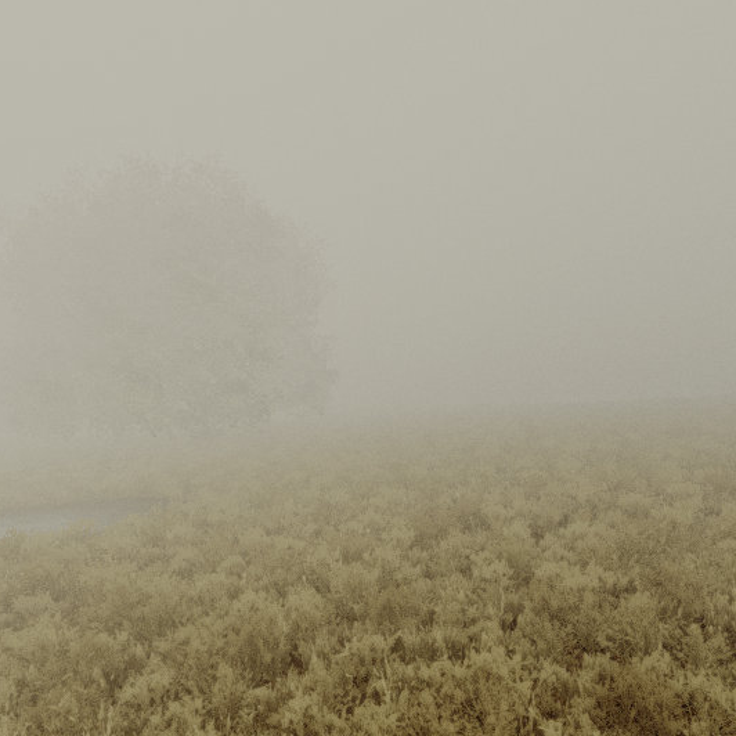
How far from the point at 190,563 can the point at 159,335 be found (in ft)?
66.7

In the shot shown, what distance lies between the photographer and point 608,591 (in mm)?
5918

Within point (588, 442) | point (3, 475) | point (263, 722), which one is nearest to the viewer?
point (263, 722)

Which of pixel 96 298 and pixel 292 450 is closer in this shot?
pixel 292 450

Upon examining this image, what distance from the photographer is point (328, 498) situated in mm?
11274

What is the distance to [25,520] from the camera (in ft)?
43.0

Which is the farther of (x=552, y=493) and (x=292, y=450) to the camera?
(x=292, y=450)

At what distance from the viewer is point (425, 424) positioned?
28.7 m

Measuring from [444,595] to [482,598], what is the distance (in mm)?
531

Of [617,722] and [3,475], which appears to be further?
[3,475]

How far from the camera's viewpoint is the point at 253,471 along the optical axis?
1572 cm

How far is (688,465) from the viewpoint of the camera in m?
12.3

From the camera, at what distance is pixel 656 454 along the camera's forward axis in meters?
13.6

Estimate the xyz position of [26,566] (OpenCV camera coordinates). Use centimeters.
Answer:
(-522, 307, 702)

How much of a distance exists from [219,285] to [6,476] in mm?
12682

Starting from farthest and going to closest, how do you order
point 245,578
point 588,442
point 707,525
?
point 588,442, point 707,525, point 245,578

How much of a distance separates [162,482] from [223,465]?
2147 millimetres

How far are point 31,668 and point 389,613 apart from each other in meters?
3.84

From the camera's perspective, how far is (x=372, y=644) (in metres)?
4.71

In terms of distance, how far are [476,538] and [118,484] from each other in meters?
14.0

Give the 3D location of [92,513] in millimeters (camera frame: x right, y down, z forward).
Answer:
(-8041, 4320, 13336)

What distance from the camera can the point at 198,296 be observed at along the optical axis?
2672 cm
